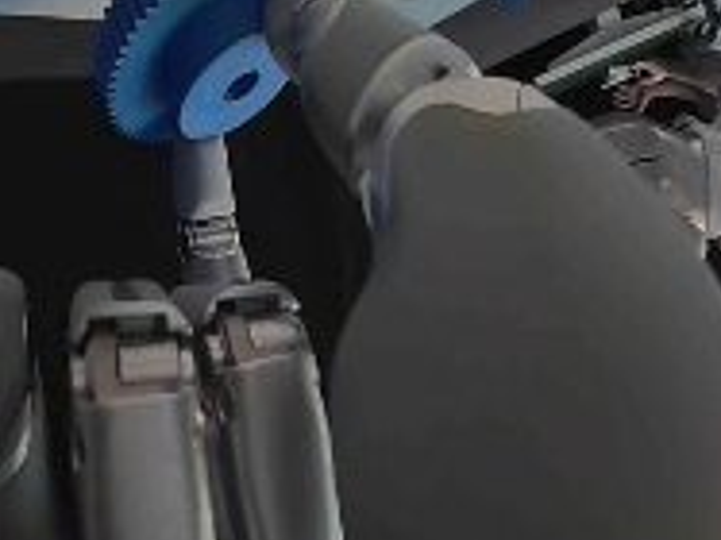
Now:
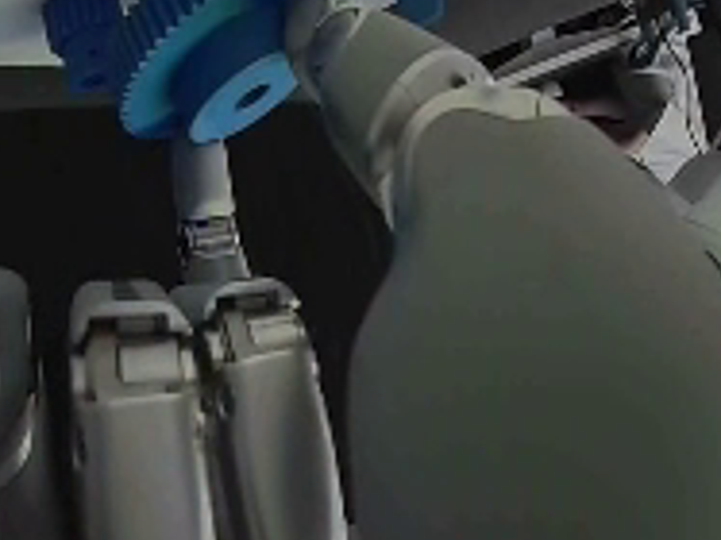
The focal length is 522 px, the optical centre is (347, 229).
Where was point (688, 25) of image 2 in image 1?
out of view
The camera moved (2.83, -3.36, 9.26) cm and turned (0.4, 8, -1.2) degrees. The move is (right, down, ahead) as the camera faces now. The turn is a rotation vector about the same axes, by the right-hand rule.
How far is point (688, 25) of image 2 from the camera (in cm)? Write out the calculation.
In image 1: out of view, so can't triangulate
Estimated depth ≈ 107.1 cm
